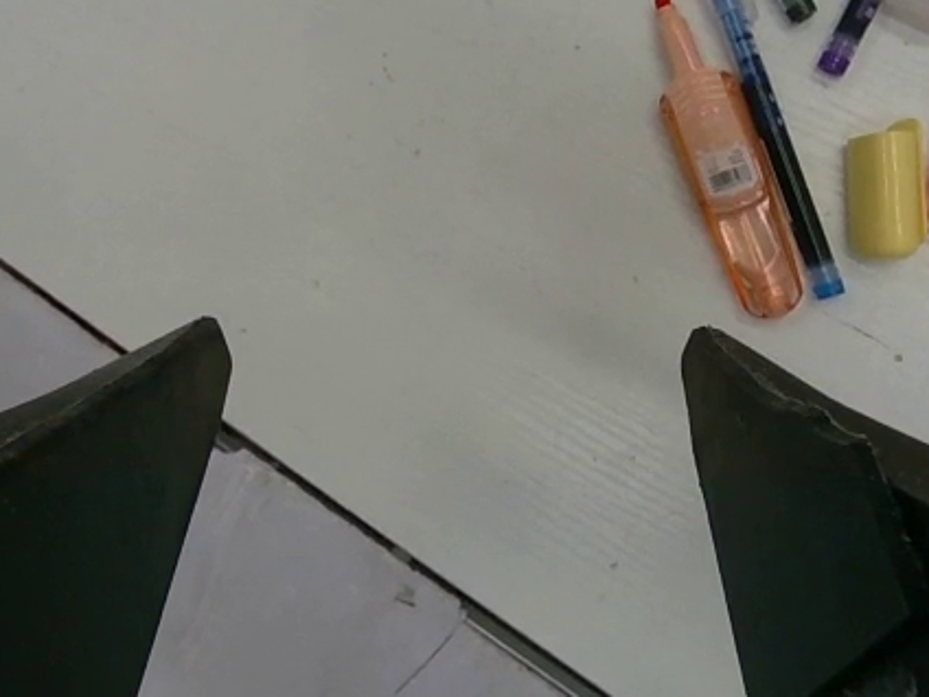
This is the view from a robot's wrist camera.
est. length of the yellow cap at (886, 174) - 0.039 m.
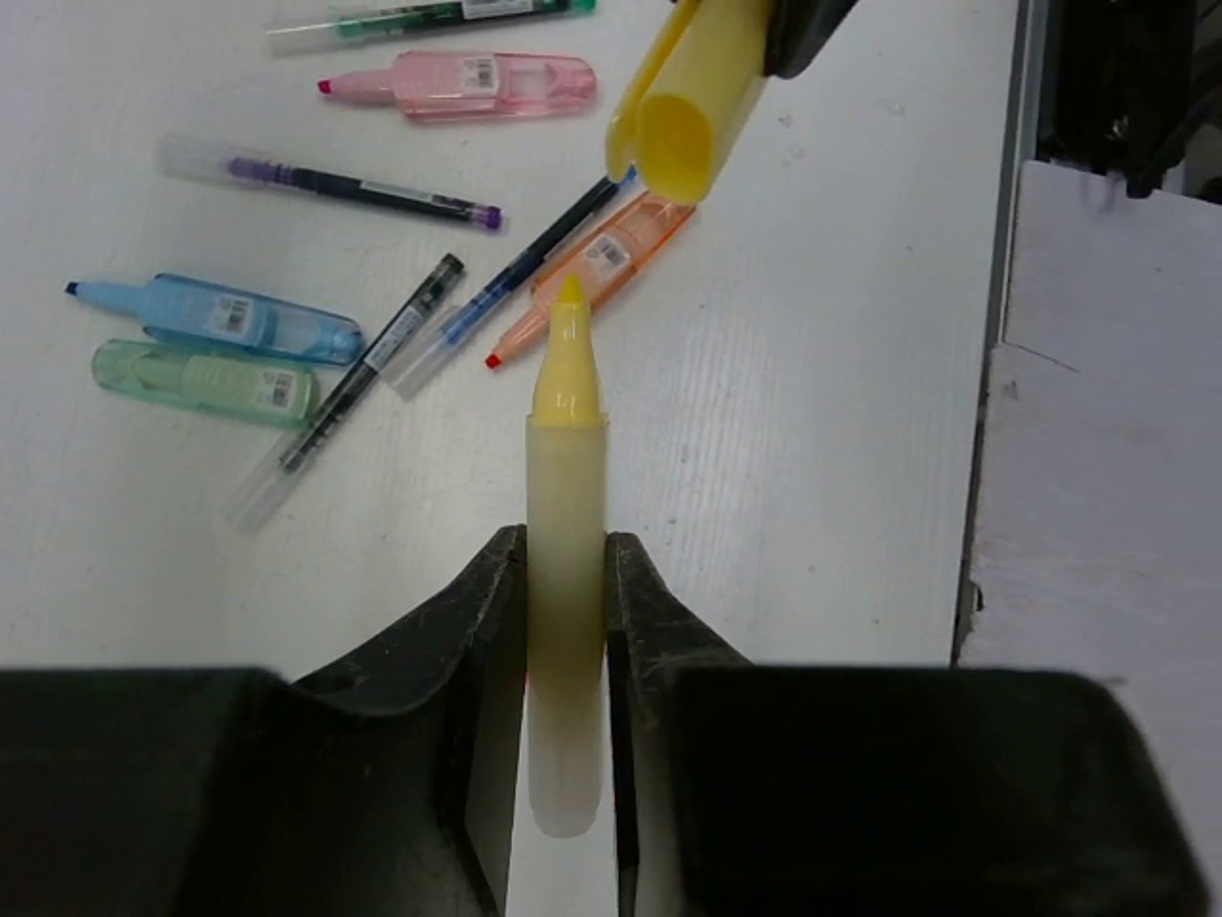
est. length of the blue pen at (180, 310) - 0.117 m.
